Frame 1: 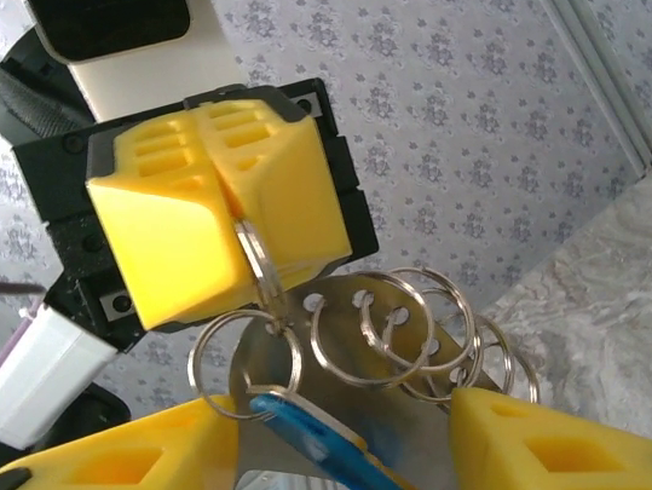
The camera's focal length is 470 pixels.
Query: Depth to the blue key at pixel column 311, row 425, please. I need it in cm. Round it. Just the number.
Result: 9
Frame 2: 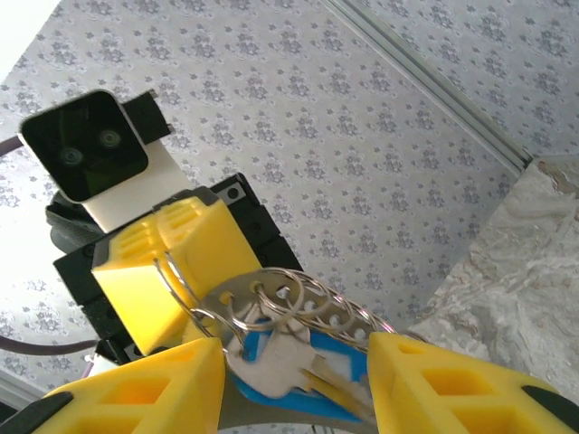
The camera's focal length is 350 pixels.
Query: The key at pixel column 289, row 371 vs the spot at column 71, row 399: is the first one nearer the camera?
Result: no
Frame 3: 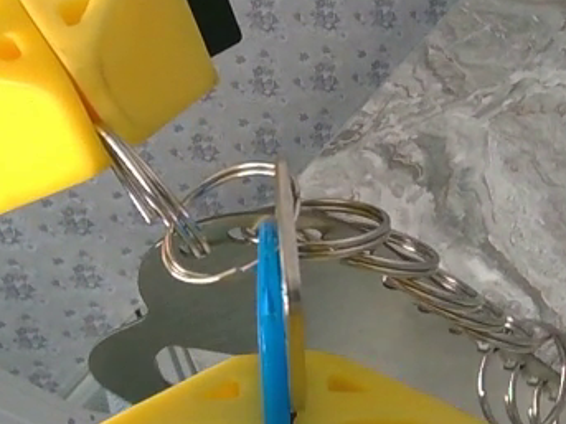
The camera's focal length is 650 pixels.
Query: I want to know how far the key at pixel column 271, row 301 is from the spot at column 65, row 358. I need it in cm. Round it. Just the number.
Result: 94
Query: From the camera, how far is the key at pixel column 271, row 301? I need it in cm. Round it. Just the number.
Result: 5
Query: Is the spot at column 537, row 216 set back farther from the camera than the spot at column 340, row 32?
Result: no
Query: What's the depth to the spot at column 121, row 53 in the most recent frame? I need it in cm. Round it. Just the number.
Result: 9
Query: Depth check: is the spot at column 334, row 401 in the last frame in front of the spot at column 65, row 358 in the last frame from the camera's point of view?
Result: yes
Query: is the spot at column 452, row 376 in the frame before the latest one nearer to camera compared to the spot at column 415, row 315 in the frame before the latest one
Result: yes
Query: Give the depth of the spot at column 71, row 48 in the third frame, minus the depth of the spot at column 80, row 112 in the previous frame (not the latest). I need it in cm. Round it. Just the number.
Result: -7
